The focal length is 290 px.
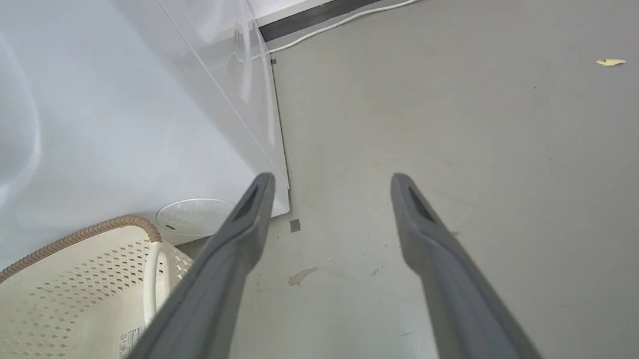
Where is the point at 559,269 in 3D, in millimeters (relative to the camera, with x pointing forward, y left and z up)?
(352, -294, -111)

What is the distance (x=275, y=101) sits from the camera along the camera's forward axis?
2.012 feet

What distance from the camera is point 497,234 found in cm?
39.2

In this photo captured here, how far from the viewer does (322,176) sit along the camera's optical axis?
510 millimetres

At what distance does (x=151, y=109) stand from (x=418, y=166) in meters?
0.380

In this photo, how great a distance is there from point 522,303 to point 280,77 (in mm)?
608

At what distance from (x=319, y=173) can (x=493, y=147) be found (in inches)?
11.19

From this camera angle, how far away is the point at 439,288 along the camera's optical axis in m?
0.073

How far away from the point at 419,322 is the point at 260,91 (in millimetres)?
421

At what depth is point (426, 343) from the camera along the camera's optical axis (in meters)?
0.352

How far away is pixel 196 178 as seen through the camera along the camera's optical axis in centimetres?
33.8

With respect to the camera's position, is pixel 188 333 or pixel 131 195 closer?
pixel 188 333

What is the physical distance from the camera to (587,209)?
1.231 feet

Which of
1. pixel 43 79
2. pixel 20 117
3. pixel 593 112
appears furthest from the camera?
pixel 593 112

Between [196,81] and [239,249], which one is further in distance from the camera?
[196,81]

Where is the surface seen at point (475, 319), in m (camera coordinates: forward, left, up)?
(0.063, -0.033, -0.030)

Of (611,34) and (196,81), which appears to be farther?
(611,34)

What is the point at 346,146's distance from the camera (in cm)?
52.8

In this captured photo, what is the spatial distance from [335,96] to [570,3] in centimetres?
52.5

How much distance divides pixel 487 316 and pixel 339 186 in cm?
42.9

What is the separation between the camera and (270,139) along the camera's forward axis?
1.512ft

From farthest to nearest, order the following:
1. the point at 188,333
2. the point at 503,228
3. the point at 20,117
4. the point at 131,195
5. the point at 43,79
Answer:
1. the point at 503,228
2. the point at 131,195
3. the point at 20,117
4. the point at 43,79
5. the point at 188,333

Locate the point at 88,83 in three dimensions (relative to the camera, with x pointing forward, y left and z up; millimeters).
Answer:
(217, 177, 74)
